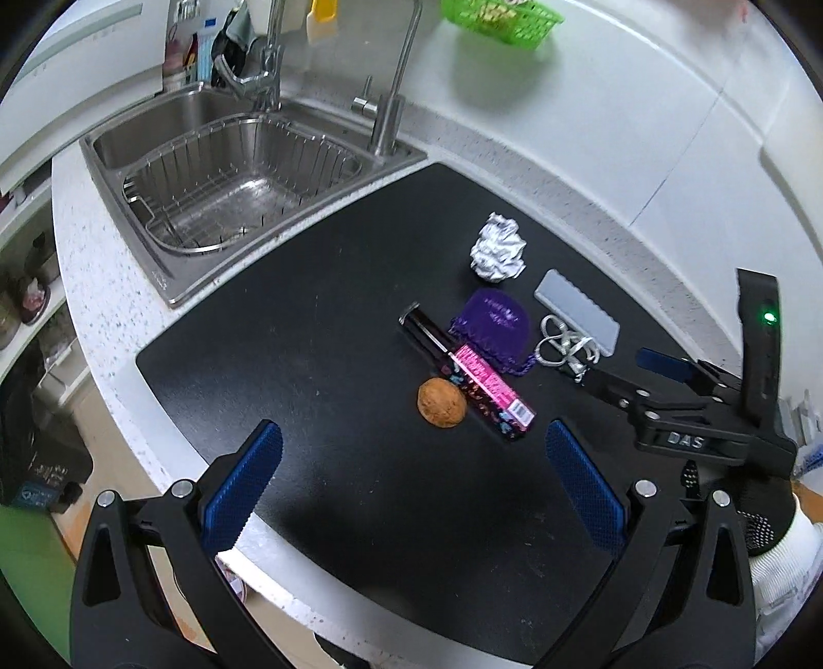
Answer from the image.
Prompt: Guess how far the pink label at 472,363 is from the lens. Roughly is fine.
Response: About 22 cm

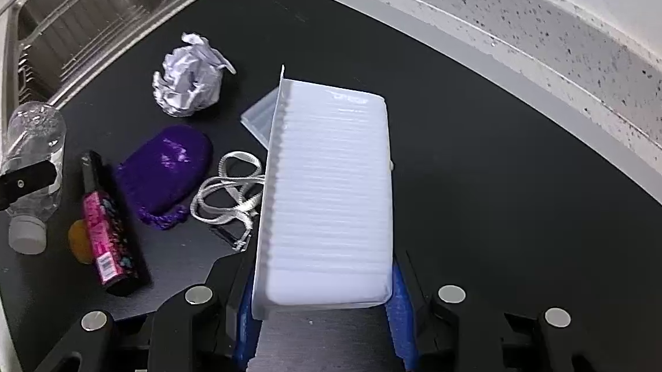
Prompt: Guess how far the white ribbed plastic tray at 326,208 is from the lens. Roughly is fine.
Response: About 10 cm

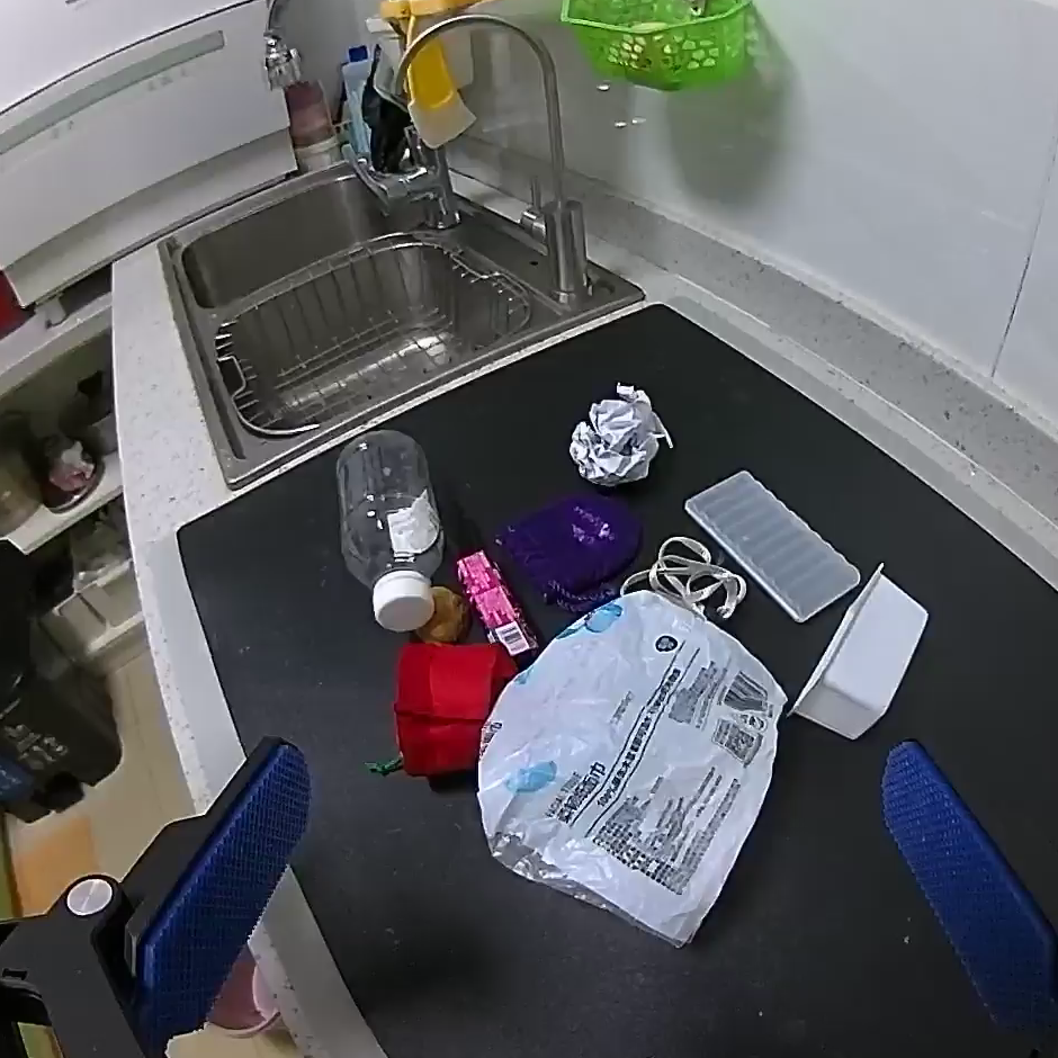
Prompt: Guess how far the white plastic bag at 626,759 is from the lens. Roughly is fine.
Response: About 26 cm

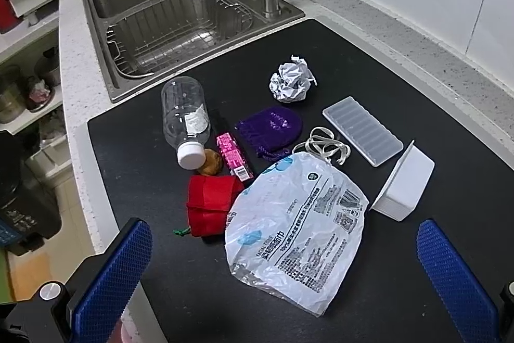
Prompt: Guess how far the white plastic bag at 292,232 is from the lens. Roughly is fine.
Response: About 26 cm

